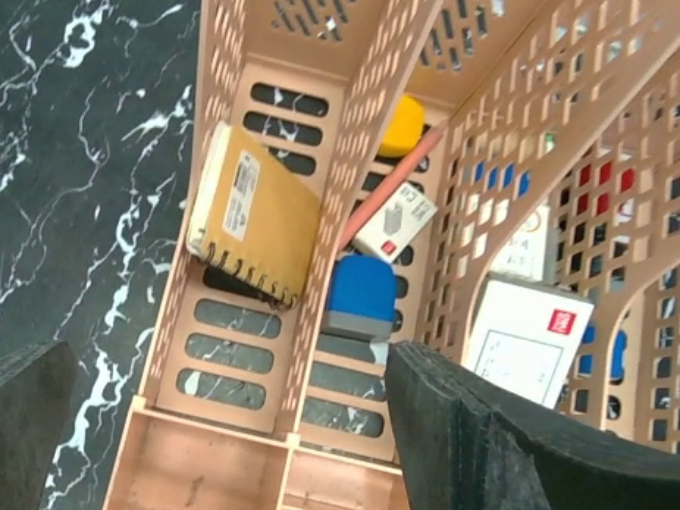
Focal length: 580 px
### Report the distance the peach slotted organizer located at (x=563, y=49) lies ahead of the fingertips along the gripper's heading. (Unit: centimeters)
17

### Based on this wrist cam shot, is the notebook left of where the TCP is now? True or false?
false

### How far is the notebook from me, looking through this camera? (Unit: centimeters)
34

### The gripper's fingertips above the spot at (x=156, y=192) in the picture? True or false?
false

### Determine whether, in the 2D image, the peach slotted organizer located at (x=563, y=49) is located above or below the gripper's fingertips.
above

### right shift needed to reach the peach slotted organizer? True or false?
true

